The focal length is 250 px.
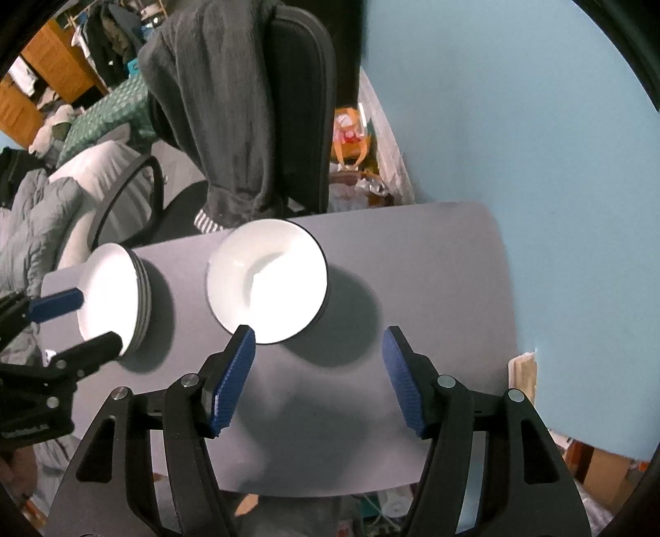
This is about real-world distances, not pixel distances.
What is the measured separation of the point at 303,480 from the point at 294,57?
0.510m

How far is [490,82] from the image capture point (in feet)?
0.633

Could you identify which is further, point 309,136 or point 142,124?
point 142,124

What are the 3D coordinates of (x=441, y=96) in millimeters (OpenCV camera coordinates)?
(203, -286, 320)

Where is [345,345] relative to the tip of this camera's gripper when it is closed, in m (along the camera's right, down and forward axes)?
(0.027, 0.052, 0.150)

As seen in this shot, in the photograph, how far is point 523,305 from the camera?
242 millimetres

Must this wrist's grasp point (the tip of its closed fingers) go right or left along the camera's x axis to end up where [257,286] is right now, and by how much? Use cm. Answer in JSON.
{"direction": "left", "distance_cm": 6.8}

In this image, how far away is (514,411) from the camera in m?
0.056

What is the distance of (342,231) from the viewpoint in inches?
12.02

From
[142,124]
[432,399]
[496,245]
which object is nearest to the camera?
[432,399]

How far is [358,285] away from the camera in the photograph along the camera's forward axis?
292 millimetres

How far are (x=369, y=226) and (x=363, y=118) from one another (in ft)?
2.211

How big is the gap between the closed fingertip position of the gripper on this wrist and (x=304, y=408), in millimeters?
186

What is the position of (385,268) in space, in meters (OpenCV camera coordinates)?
(0.077, 0.001, 0.295)

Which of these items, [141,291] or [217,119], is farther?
[217,119]

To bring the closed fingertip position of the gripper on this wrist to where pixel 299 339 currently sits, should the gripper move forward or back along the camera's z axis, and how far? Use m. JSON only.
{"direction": "forward", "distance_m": 0.153}

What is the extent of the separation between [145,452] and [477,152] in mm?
430

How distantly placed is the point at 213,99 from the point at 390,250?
340 millimetres

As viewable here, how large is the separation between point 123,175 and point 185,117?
22.1 centimetres

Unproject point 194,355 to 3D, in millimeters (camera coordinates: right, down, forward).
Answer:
(-159, 110, 281)

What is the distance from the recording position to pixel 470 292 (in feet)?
0.931

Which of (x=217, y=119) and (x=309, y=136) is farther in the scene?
(x=217, y=119)

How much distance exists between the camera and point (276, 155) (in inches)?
15.07

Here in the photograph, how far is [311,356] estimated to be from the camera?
27.8cm

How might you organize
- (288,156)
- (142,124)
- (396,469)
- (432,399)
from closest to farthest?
1. (432,399)
2. (396,469)
3. (288,156)
4. (142,124)

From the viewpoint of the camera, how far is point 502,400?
0.065m

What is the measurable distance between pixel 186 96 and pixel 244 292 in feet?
1.090
